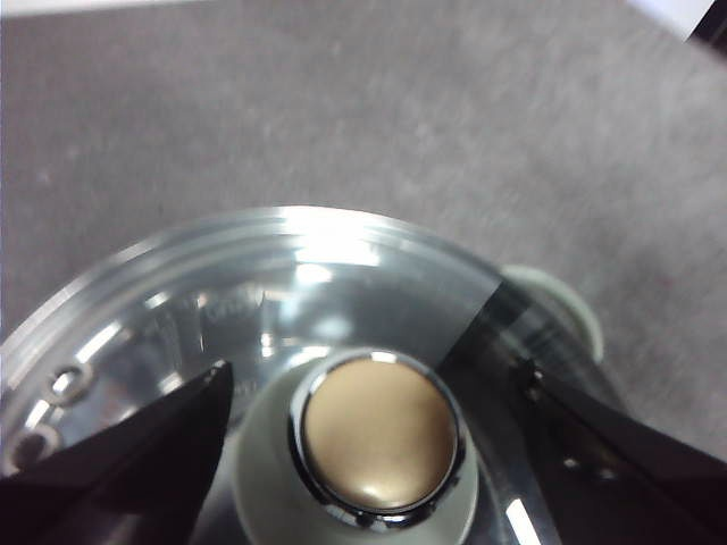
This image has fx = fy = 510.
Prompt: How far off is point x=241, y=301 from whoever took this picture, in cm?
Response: 24.2 cm

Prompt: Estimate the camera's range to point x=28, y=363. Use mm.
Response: 179 mm

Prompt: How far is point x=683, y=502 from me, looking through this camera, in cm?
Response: 7.1 cm

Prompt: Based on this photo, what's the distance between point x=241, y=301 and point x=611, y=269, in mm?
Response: 347 mm

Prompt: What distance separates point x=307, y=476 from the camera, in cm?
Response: 12.1 cm

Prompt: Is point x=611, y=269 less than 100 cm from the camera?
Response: yes

